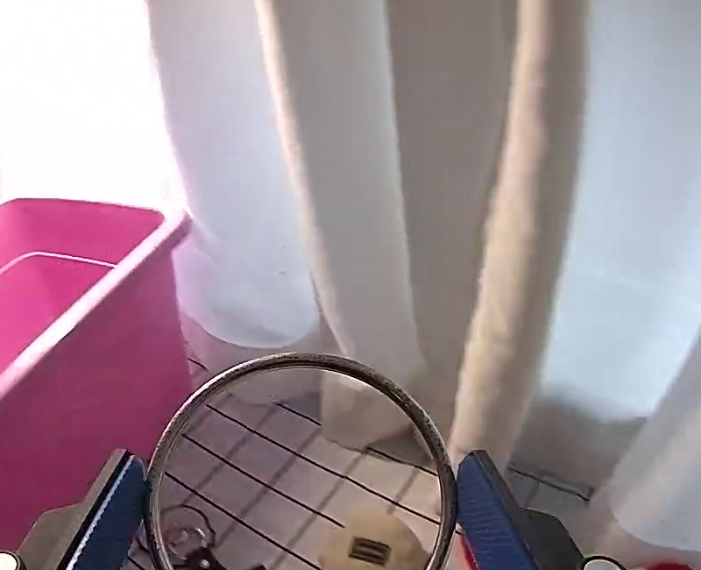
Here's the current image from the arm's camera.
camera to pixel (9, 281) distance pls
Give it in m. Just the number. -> 0.471
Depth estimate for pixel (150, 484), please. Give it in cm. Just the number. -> 10.7
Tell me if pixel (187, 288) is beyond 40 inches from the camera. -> Nope
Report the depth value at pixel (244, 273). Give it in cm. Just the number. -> 40.8
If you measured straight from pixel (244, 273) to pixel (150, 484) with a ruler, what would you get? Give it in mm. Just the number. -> 308
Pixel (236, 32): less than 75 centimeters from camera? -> Yep
